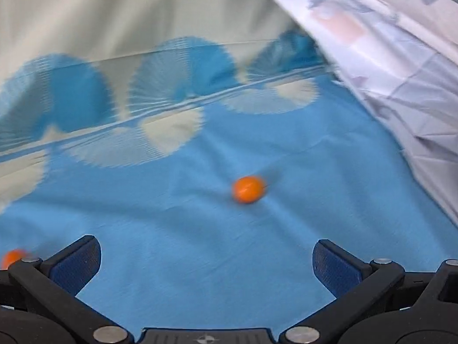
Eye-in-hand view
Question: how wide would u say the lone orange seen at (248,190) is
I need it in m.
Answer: Maybe 0.044 m.

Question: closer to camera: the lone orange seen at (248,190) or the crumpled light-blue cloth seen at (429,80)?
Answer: It looks like the lone orange is nearer.

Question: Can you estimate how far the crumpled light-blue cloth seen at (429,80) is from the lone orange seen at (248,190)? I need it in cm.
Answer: About 40.6 cm apart.

